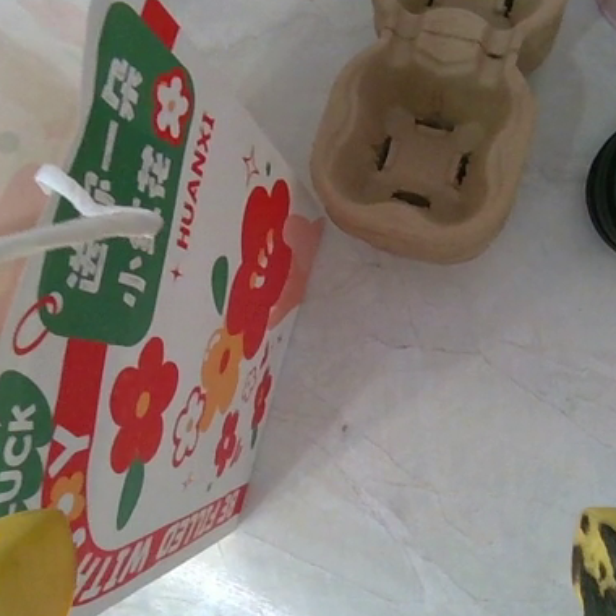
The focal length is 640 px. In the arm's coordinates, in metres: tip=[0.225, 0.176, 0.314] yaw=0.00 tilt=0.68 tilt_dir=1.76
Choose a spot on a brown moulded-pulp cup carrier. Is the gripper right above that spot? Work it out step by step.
Brown moulded-pulp cup carrier: pixel (428, 120)
Going straight down, the gripper lands at: (400, 462)
Offset right in the picture ≈ 0.027 m
Offset up in the picture ≈ 0.194 m
Picture right, in the arm's axes = (cos(yaw), sin(yaw)) = (cos(0.00), sin(0.00)) = (1.000, 0.000)
Picture up, in the arm's axes = (-sin(yaw), cos(yaw)) = (0.000, 1.000)
Move = offset right × picture right + offset up × picture up = 0.027 × (1.000, 0.000) + 0.194 × (0.000, 1.000) = (0.027, 0.194) m
Goal = tip + move = (0.225, 0.176) + (0.027, 0.194) = (0.252, 0.370) m
Length of the move = √(0.027² + 0.194²) = 0.196 m
Lined up (within 0.02 m)? 0.196 ≥ 0.02, so no
